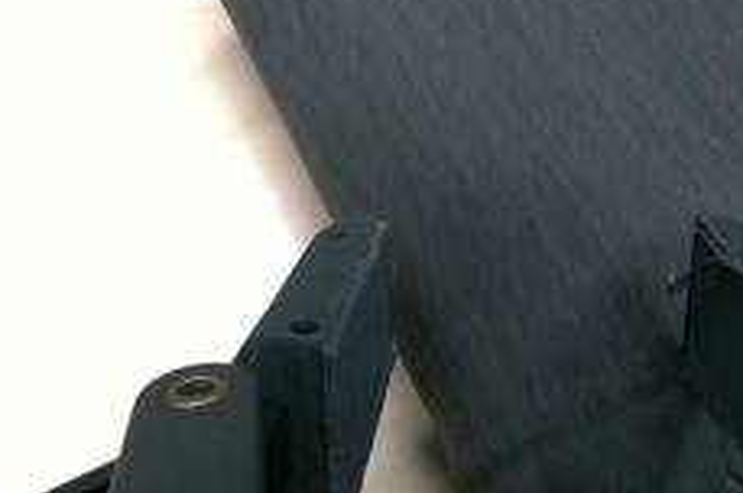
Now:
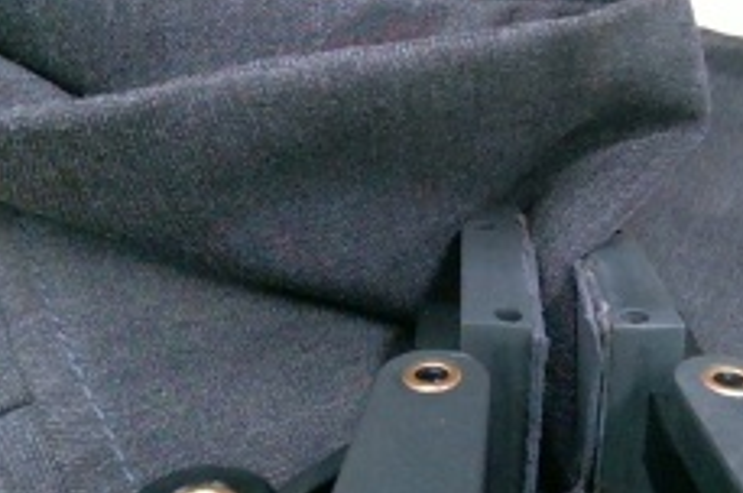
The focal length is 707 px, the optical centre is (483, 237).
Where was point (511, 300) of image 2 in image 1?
moved
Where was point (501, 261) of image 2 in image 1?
moved
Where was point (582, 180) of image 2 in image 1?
moved
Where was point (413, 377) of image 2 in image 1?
on the gripper
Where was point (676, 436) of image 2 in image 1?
on the gripper
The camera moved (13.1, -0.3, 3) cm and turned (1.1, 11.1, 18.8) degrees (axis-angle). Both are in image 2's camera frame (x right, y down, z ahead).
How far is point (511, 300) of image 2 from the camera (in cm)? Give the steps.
Match in image 1: it moved, so can't triangulate
Depth by eye ≈ 8.3 cm
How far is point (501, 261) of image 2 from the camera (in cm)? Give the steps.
Match in image 1: it moved, so can't triangulate
Depth by eye ≈ 9.1 cm
